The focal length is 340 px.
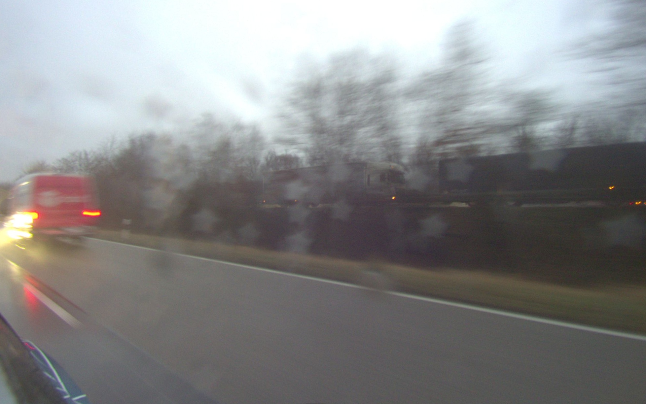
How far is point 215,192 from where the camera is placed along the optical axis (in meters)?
17.9

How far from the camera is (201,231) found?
17.9 meters

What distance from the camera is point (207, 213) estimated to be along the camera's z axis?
18.0 m

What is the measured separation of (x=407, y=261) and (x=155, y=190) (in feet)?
54.7

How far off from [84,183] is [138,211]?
44.5ft

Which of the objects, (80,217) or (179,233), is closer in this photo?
(80,217)

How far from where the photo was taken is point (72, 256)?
10497 millimetres

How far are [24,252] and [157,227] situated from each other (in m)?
9.11

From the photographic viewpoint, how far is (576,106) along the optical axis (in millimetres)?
9587

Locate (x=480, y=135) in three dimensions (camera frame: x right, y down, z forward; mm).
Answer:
(4763, -1873, 9831)

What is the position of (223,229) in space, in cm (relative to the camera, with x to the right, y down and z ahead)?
(-476, 138, 1698)

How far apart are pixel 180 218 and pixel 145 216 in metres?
4.82

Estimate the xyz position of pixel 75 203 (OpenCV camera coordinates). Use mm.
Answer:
(-7717, 77, 10705)

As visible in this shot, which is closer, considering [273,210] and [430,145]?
[430,145]

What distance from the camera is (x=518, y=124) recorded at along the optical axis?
9.07 metres

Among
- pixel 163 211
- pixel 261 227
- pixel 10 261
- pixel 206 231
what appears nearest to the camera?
pixel 10 261

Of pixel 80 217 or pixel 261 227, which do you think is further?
pixel 261 227

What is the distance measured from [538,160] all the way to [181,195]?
18.9 m

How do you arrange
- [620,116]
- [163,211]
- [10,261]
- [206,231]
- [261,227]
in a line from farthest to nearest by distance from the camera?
[163,211]
[206,231]
[261,227]
[620,116]
[10,261]

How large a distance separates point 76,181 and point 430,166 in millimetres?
12271

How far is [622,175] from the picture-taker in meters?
8.01

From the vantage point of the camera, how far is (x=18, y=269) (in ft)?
25.8

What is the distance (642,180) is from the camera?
8.60 metres
